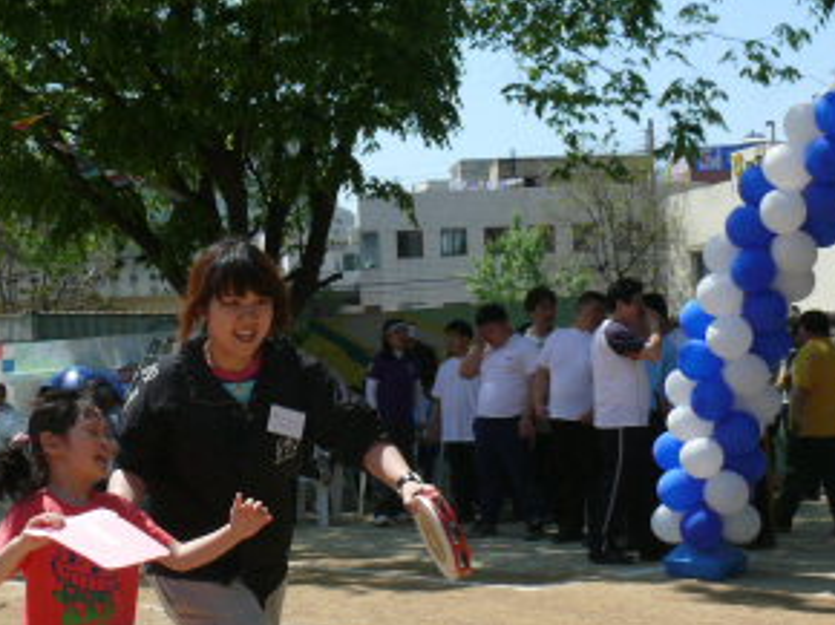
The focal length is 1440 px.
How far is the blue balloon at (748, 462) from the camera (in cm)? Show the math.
Edge pixels: (723, 465), (768, 465)
Real span: about 28.3 cm
Span in the image = 768 - 723 = 45 px
Distance = focal length * real span / span in the image = 1440 * 28.3 / 45 = 905.6 cm
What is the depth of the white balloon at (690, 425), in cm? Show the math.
Edge pixels: (666, 423), (714, 423)
Real span: about 30.7 cm
Span in the image = 714 - 666 = 48 px
Distance = focal length * real span / span in the image = 1440 * 30.7 / 48 = 921.0 cm
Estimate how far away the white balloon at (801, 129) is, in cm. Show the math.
Edge pixels: (803, 101), (803, 150)
Real span: about 29.6 cm
Span in the image = 150 - 101 = 49 px
Distance = focal length * real span / span in the image = 1440 * 29.6 / 49 = 869.9 cm
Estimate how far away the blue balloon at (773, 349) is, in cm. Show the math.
Edge pixels: (751, 347), (791, 347)
Real span: about 25.4 cm
Span in the image = 791 - 751 = 40 px
Distance = focal length * real span / span in the image = 1440 * 25.4 / 40 = 914.4 cm
